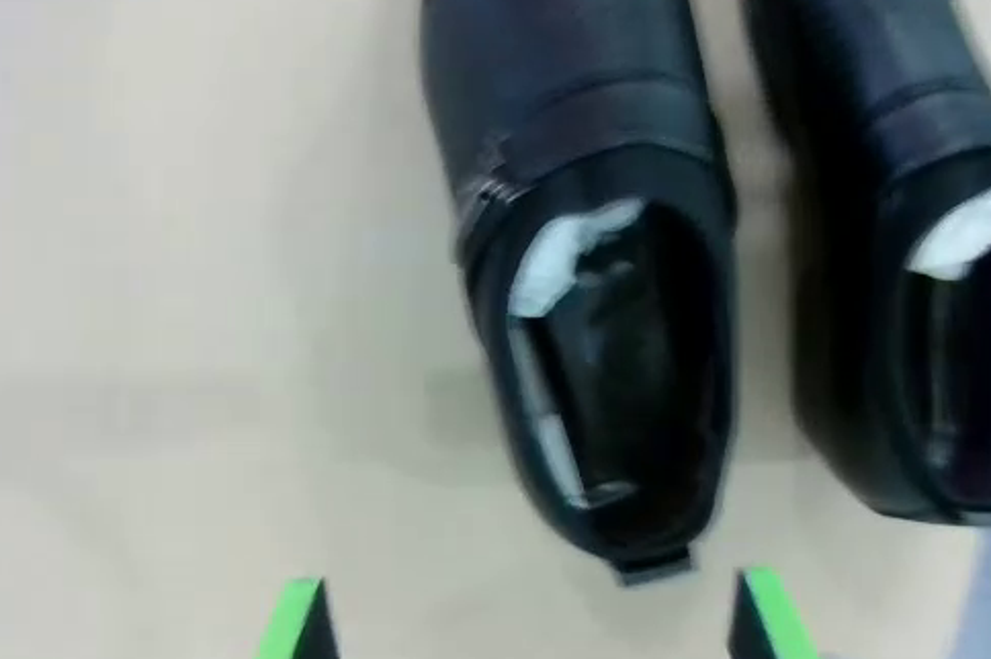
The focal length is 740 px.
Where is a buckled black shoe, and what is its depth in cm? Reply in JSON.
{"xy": [578, 138], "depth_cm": 17.7}
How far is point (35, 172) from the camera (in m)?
0.25
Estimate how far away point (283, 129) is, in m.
0.26
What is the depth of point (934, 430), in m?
0.24
